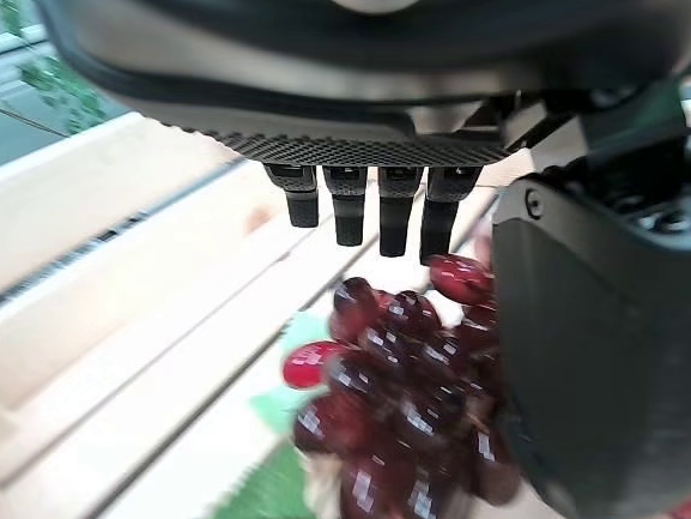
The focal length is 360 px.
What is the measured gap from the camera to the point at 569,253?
5.9 centimetres

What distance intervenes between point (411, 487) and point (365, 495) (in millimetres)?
15

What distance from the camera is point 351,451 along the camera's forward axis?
0.12 m

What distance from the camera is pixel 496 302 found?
84 mm

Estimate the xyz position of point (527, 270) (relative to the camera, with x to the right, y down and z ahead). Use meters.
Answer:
(0.035, 0.002, 0.069)

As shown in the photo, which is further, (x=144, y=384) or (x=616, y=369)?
(x=144, y=384)

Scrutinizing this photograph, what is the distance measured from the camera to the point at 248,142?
71mm

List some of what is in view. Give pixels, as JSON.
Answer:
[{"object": "red grapes", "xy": [407, 405]}]

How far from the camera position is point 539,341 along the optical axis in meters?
0.07

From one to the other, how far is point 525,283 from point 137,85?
7.5 centimetres

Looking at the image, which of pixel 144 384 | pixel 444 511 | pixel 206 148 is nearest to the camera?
pixel 444 511

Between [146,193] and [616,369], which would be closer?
[616,369]

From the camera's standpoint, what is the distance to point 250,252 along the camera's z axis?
0.33m

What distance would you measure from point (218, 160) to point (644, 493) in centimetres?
34.3

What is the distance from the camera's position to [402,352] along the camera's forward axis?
134mm

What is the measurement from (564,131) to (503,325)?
44mm

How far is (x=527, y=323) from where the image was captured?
0.07m

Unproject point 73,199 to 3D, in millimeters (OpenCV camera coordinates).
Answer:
(-189, -41, 267)
